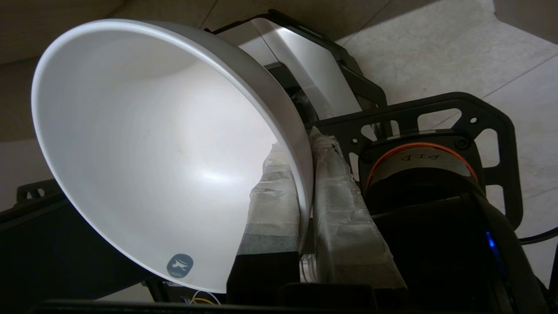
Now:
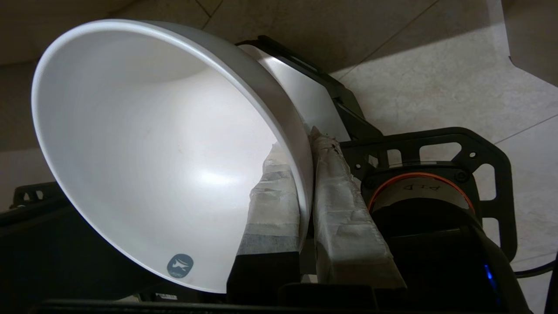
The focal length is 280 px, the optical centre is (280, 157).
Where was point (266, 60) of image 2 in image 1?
[276, 30]
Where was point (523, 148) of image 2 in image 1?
[511, 98]
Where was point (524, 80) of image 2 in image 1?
[509, 34]
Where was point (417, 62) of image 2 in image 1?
[411, 25]
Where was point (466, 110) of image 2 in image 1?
[458, 67]
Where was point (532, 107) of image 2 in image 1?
[517, 59]
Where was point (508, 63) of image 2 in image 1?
[494, 18]
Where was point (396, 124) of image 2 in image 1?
[394, 85]
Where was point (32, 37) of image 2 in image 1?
[60, 28]
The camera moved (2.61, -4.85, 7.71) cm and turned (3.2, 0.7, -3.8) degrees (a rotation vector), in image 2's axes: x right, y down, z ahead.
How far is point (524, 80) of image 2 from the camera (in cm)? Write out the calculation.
Match in image 1: (509, 34)
Lens distortion: small
With the camera's turn undone = (509, 34) rotated by (-3.2, -0.7, 3.8) degrees = (506, 68)
Disparity in x = 506 − 524 = -18 px
Pixels from centre = 506 − 280 = 226 px
Depth = (focal length × move right − pixels from centre × move ahead) ÷ disparity = (280 × 2.61 − 226 × 7.71) ÷ (-18) = (730.8 − 1742.46) ÷ (-18) = -1011.66 ÷ (-18) = 56.2 cm
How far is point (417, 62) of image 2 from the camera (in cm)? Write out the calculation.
Match in image 1: (411, 25)
Lens distortion: small
With the camera's turn undone = (411, 25) rotated by (-3.2, -0.7, 3.8) degrees = (412, 53)
Disparity in y = 53 − 62 = -9 px, too small to triangulate
Estimated depth ≈ 60.1 cm
